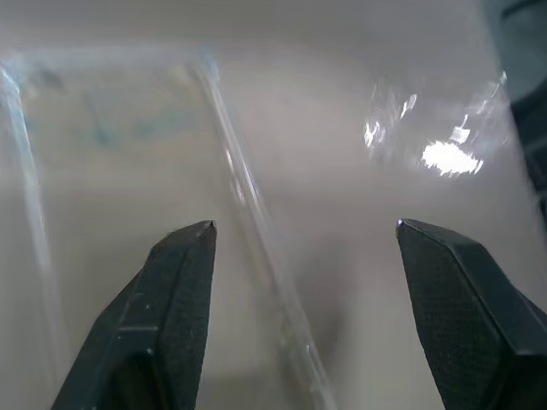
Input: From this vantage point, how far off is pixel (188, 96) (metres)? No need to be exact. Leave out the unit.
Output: 0.13
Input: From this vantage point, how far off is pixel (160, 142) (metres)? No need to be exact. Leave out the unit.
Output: 0.12
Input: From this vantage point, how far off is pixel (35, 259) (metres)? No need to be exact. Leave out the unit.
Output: 0.09
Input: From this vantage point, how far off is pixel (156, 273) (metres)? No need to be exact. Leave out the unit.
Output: 0.07
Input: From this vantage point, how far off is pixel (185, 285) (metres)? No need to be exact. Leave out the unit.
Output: 0.07
